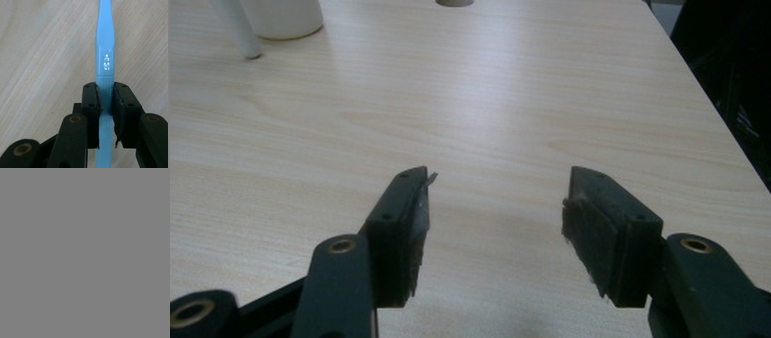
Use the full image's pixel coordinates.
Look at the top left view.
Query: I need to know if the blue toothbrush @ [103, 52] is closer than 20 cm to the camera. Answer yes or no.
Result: yes
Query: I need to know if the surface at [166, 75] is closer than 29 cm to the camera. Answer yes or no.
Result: yes
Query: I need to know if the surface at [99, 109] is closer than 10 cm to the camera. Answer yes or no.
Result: yes
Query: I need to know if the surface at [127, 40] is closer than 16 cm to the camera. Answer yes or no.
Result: yes
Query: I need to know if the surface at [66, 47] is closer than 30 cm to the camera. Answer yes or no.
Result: yes
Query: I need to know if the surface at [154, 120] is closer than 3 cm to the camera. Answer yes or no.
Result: no
